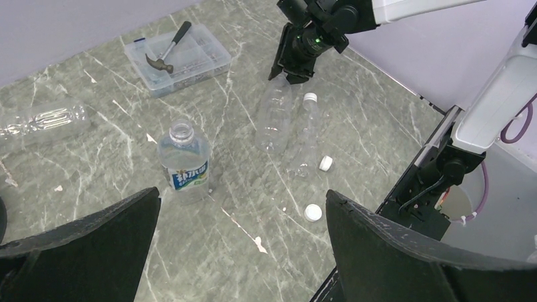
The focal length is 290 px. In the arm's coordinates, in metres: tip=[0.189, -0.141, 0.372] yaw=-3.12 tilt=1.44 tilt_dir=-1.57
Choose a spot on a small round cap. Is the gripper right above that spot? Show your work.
Small round cap: pixel (313, 213)
Spot straight below the gripper: (212, 290)
Gap right in the picture ≈ 0.175 m
Gap up in the picture ≈ 0.134 m
Picture right, in the arm's axes = (cos(yaw), sin(yaw)) = (cos(-3.12), sin(-3.12)) = (-1.000, -0.022)
Picture up, in the arm's axes = (-sin(yaw), cos(yaw)) = (0.022, -1.000)
Move = gap right × picture right + gap up × picture up = 0.175 × (-1.000, -0.022) + 0.134 × (0.022, -1.000) = (-0.172, -0.138) m
Target = tip + move = (0.189, -0.141) + (-0.172, -0.138) = (0.017, -0.279) m
Distance to move = √((-0.172)² + (-0.138)²) = 0.221 m
Lined up (within 0.02 m)? 0.221 ≥ 0.02, so no
